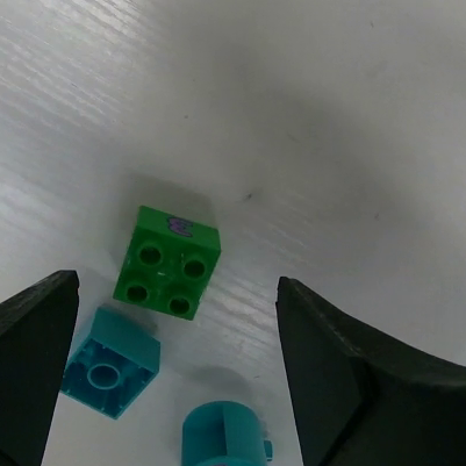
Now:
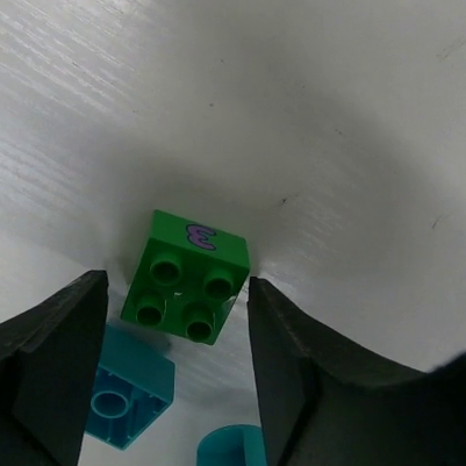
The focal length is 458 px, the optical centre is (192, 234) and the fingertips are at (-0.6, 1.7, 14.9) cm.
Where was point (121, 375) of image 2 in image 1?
[114, 348]
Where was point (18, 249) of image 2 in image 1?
[22, 242]
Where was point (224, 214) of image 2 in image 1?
[200, 208]
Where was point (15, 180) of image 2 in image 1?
[22, 182]
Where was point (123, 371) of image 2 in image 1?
[116, 344]
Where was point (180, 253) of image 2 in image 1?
[162, 239]
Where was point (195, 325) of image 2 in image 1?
[176, 302]
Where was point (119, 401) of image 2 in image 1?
[112, 373]
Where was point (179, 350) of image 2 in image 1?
[165, 329]
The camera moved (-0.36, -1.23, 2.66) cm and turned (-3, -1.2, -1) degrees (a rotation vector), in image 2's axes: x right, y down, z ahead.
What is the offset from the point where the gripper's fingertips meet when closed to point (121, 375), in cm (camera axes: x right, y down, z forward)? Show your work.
In image 1: (114, 348)
Lens distortion: small
Corrected for the turn = (114, 348) rotated by (3, 1.2, 1) degrees = (123, 321)
Disparity in y = 321 - 375 = -54 px
Pixels from centre = 321 - 234 = 87 px
Depth = (focal length * move down - pixels from centre * move ahead) / disparity = (458 * (-1.23) - 87 * 2.66) / (-54) = (-563.34 - 231.42) / (-54) = -794.76 / (-54) = 14.7 cm
Right of the camera = (x - centre x) * depth / focal length = (121 - 192) * 14.7 / 458 = -2.3 cm
Down from the camera = (y - centre y) * depth / focal length = (375 - 234) * 14.7 / 458 = 4.5 cm
From the fingertips = (right, down, depth) - fingertips = (-2.3, 4.5, 14.7) - (-0.6, 1.7, 14.9) = (-1.7, 2.8, -0.2) cm
Between the fingers? maybe
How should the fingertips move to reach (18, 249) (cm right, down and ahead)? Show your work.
In image 1: (22, 242)
Lens distortion: small
Corrected for the turn = (22, 242) rotated by (3, 1.2, 1) degrees = (33, 215)
Disparity in y = 215 - 249 = -34 px
Pixels from centre = 215 - 234 = -19 px
Depth = (focal length * move down - pixels from centre * move ahead) / disparity = (458 * (-1.23) - (-19) * 2.66) / (-34) = (-563.34 - (-50.54)) / (-34) = -512.8 / (-34) = 15.1 cm
Right of the camera = (x - centre x) * depth / focal length = (18 - 192) * 15.1 / 458 = -5.7 cm
Down from the camera = (y - centre y) * depth / focal length = (249 - 234) * 15.1 / 458 = 0.5 cm
From the fingertips = (right, down, depth) - fingertips = (-5.7, 0.5, 15.1) - (-0.6, 1.7, 14.9) = (-5.1, -1.2, 0.2) cm
Between the fingers? no
